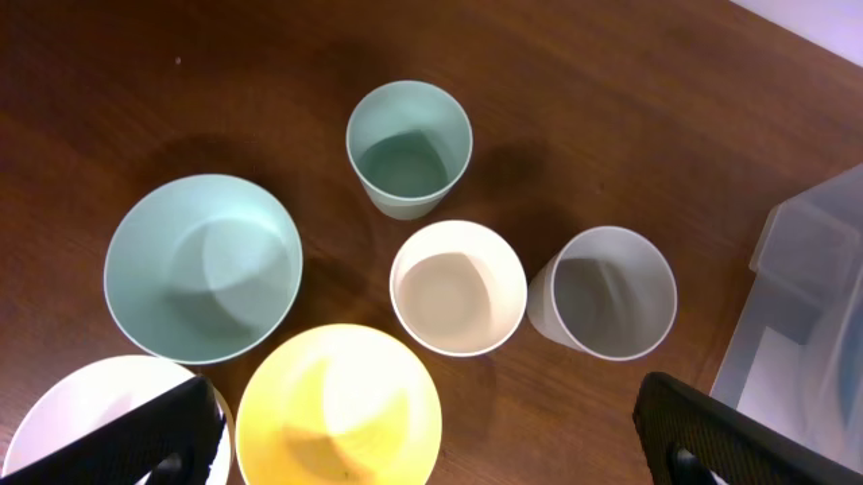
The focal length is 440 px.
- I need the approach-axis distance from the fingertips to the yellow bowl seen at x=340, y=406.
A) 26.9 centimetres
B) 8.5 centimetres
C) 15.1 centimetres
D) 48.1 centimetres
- C
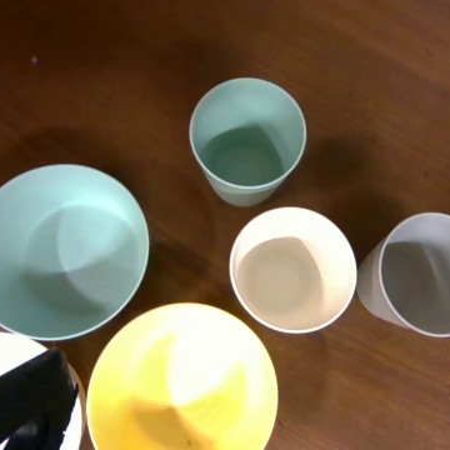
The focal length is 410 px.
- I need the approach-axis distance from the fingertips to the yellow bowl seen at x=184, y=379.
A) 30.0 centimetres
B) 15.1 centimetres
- B
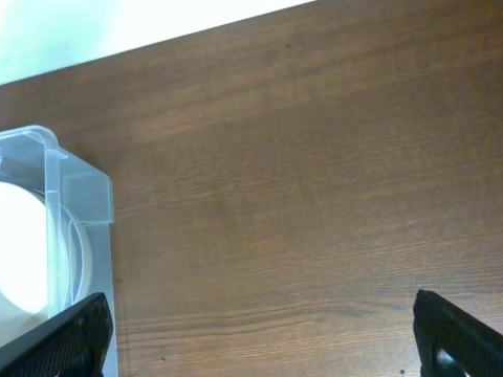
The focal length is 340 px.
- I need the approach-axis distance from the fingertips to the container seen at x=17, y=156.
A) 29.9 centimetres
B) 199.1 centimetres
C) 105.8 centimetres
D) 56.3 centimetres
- A
